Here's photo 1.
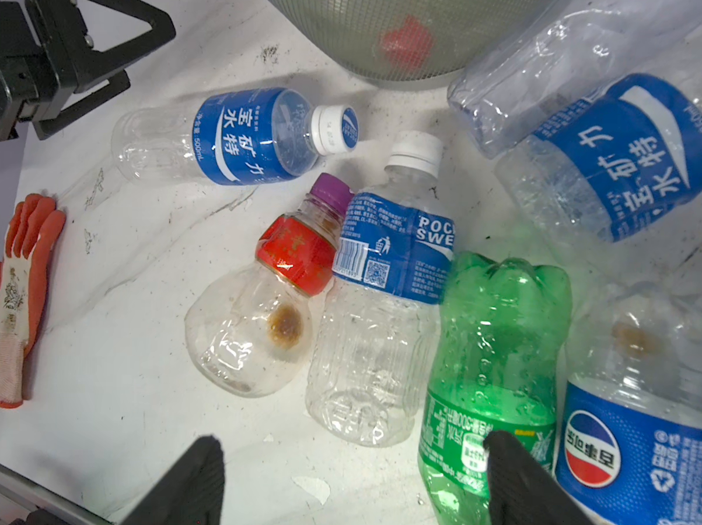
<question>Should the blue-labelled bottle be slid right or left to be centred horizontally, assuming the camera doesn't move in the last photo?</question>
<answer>left</answer>
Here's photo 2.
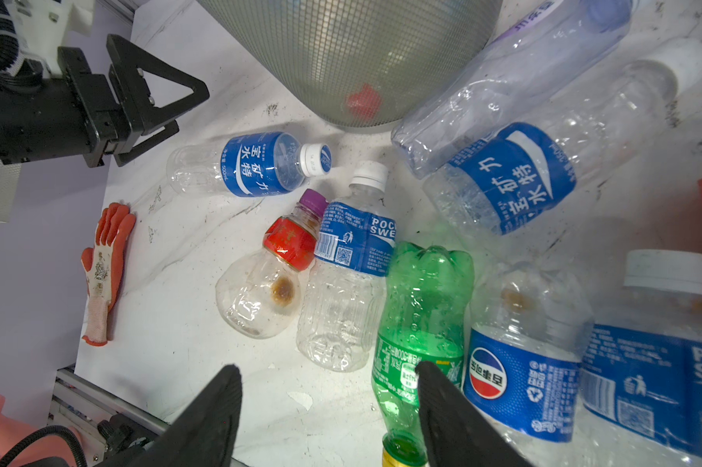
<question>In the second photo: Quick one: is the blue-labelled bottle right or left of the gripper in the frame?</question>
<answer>right</answer>
